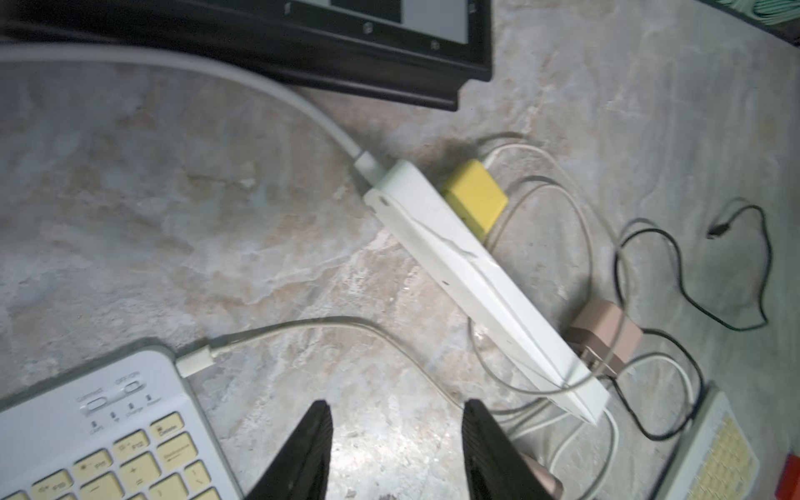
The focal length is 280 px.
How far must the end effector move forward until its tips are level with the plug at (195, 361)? Close to 5.4 centimeters.
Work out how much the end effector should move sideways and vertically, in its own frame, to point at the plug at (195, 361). To center the plug at (195, 361) on the tool axis, the gripper moves 11.3 centimeters left and 3.4 centimeters down.
